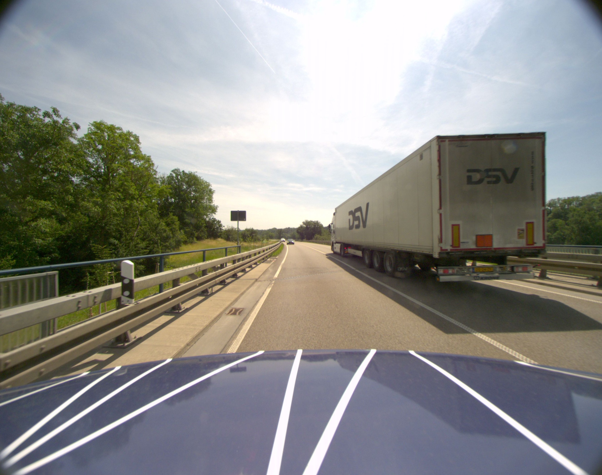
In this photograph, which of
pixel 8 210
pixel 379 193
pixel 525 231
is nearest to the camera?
pixel 525 231

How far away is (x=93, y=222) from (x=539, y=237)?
36.6 meters

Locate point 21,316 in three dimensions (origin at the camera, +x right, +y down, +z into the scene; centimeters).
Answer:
(-336, 95, 258)

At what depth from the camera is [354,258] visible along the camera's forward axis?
14209 mm

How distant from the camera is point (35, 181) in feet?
64.3

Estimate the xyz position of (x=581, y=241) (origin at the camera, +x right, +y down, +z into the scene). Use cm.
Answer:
(483, 7, 376)

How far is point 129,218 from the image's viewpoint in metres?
29.0

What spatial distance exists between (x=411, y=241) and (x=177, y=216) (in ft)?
208

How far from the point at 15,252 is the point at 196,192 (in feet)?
152

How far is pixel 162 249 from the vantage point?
107 feet

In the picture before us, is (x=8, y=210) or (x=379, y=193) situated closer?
(x=379, y=193)

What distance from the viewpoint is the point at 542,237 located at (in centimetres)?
371

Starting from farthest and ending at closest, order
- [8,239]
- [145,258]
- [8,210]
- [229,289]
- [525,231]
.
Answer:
[145,258] → [8,239] → [8,210] → [229,289] → [525,231]

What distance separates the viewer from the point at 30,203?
19643mm

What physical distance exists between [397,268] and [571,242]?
161 inches

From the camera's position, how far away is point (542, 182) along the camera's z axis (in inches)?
147

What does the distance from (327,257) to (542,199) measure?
45.5ft

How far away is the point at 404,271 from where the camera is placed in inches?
270

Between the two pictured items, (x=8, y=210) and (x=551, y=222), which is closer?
(x=551, y=222)

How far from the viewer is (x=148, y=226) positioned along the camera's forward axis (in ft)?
110

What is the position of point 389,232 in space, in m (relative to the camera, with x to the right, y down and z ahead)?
(3.20, -0.19, 7.91)

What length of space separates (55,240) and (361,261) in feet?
105

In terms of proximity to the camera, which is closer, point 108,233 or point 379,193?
point 379,193
